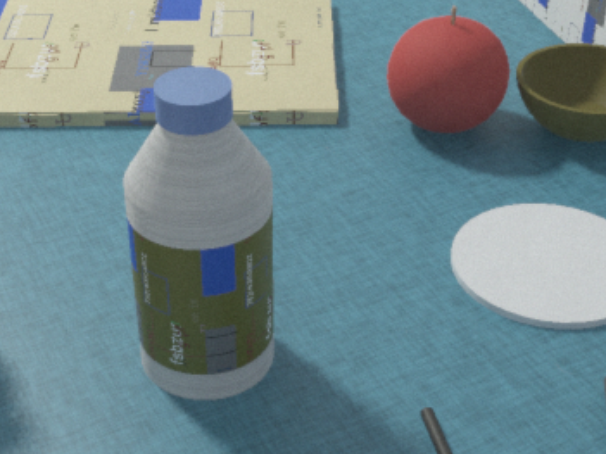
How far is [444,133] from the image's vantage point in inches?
26.25

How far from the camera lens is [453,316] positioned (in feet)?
1.763

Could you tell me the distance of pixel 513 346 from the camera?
20.54 inches

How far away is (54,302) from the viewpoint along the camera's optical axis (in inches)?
21.31

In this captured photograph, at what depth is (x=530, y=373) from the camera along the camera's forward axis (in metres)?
0.508

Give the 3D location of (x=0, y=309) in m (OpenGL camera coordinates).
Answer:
(-0.145, -0.040, -0.536)

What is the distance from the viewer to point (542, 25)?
0.777 meters

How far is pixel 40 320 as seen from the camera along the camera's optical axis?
0.531 m

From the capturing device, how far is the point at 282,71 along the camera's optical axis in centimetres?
70.7

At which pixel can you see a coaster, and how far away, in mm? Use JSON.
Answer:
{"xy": [551, 266], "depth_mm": 562}
